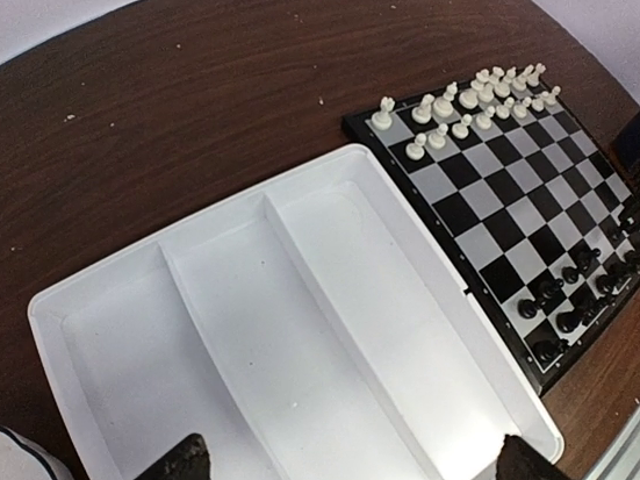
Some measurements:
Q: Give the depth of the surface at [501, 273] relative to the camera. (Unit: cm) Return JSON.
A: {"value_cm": 28.2}
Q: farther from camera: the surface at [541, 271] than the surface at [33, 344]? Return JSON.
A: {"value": true}
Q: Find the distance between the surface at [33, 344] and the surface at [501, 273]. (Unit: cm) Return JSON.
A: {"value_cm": 36.5}
